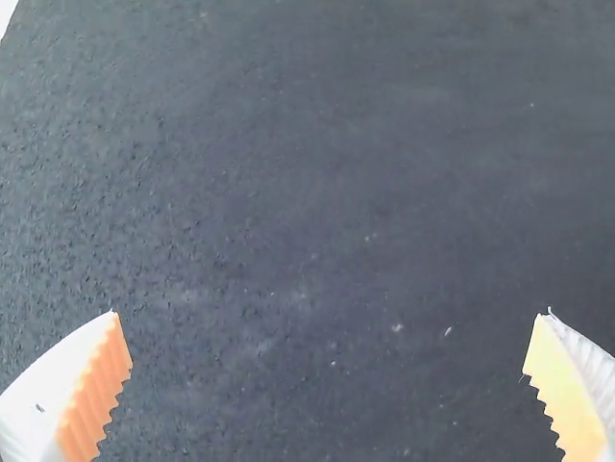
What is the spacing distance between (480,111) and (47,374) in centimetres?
27.7

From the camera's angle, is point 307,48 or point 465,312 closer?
point 465,312

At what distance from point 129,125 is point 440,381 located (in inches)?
8.97

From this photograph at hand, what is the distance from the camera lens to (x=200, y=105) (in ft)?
0.972

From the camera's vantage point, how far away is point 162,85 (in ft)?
0.987

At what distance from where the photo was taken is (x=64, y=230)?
270mm

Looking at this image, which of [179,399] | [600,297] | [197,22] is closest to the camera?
[179,399]

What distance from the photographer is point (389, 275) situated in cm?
26.9

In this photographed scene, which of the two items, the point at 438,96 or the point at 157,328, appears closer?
the point at 157,328

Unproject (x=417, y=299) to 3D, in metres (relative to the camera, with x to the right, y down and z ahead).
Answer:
(0.044, 0.030, 0.266)

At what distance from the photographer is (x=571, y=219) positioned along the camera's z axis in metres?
0.283

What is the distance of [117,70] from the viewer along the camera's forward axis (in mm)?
304

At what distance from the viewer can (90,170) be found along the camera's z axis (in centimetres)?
28.2

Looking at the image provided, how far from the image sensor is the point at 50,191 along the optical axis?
0.910 ft

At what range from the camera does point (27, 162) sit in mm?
283

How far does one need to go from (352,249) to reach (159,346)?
11.2 centimetres

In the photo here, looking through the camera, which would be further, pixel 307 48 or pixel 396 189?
pixel 307 48

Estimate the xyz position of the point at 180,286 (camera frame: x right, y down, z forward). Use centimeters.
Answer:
(-7.8, 2.3, 26.4)

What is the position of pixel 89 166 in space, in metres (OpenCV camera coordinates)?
(-0.143, -0.044, 0.283)

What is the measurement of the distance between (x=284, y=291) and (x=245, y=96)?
11.8 centimetres

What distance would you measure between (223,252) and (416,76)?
0.156m

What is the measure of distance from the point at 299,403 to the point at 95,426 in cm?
15.6

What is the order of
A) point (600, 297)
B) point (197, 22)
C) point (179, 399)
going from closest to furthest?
point (179, 399), point (600, 297), point (197, 22)
